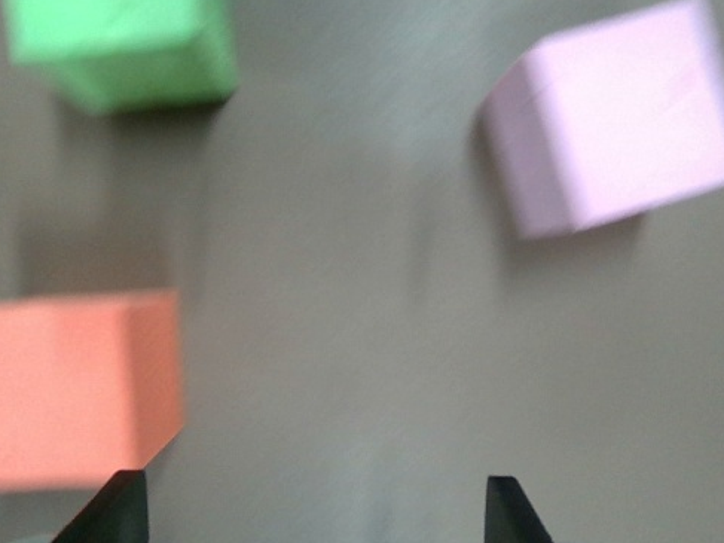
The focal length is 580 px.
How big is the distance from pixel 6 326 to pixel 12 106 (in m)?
0.11

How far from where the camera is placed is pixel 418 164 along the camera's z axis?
254 millimetres

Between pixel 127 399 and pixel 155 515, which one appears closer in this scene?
pixel 127 399

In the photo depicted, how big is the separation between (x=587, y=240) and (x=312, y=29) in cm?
15.2

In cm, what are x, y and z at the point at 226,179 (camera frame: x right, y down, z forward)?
(-5.9, -4.0, 25.0)

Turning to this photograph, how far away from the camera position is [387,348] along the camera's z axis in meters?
0.25

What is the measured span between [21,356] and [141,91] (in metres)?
0.11

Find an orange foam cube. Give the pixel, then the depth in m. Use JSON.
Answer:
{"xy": [57, 390], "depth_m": 0.190}

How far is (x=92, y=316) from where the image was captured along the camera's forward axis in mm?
191

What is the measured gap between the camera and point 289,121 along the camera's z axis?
251mm

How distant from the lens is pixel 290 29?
25.1cm

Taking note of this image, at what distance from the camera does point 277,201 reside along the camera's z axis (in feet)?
0.82

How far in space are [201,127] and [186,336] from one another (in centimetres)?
9.1

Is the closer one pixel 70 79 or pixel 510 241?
pixel 70 79

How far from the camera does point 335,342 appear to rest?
0.829ft

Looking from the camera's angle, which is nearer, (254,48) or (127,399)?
(127,399)

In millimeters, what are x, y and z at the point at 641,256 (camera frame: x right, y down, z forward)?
(125, -7, 258)

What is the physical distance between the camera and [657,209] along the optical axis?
25.8 cm
